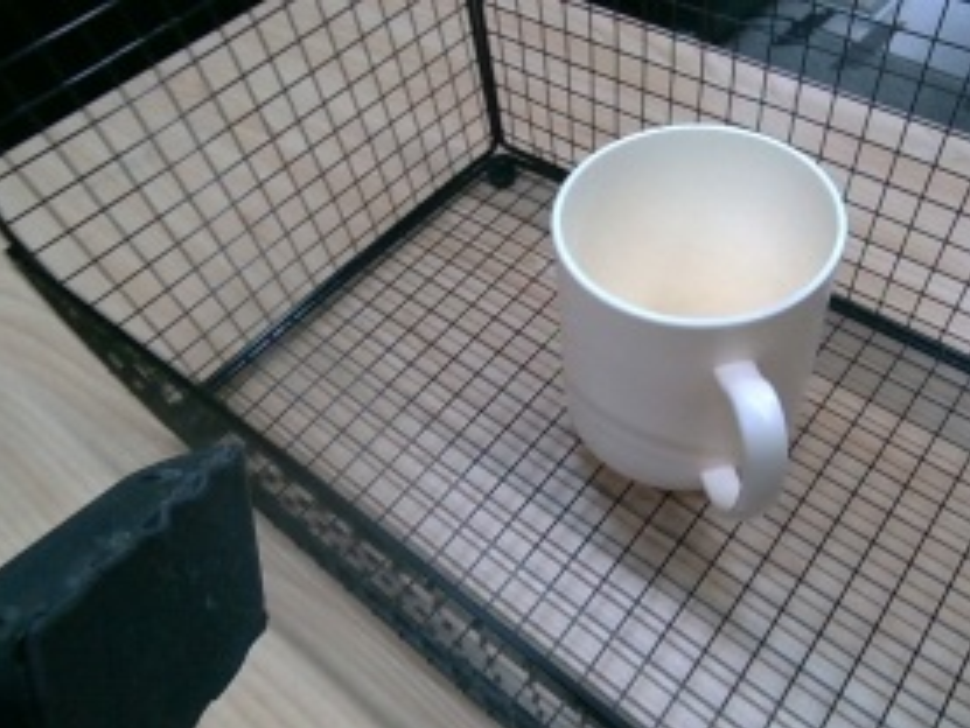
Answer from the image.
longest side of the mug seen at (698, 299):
11 cm
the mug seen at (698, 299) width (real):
7 cm
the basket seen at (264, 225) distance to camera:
37 cm
